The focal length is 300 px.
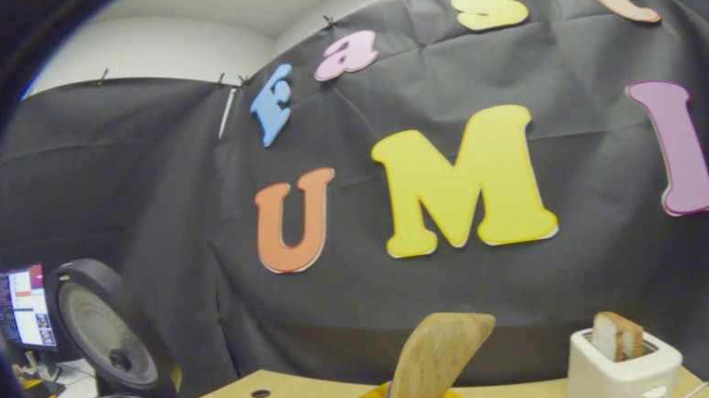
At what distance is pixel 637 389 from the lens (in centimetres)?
15.6

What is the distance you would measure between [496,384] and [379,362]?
0.293 meters

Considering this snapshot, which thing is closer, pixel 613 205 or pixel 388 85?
pixel 613 205

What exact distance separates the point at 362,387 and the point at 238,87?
150.2 centimetres

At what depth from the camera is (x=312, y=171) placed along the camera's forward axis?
87.4 centimetres

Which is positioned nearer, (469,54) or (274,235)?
(469,54)

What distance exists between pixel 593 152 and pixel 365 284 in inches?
23.55

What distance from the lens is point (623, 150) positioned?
389 mm

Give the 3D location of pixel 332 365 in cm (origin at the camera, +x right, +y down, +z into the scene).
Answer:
(-7.7, 50.6, 69.7)

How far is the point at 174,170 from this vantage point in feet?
3.599

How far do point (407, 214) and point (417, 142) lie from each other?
0.632ft

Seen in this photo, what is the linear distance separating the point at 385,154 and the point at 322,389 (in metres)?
0.682

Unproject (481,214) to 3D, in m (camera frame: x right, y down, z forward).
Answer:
(0.247, 0.027, 0.548)

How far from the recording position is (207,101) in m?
1.267

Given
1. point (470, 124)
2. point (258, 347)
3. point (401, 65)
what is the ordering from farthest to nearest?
point (258, 347) > point (401, 65) > point (470, 124)

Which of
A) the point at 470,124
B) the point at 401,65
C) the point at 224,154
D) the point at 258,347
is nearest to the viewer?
the point at 470,124

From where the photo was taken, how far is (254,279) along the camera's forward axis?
926 millimetres

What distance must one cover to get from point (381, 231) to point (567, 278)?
0.417 m

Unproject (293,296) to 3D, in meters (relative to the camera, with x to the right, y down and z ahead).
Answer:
(-0.183, 0.307, 0.807)

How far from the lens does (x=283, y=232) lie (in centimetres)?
89.4

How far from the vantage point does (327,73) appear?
3.067 feet

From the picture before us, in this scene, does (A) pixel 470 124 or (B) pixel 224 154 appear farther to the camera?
(B) pixel 224 154

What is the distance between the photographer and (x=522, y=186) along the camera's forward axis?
50.7cm
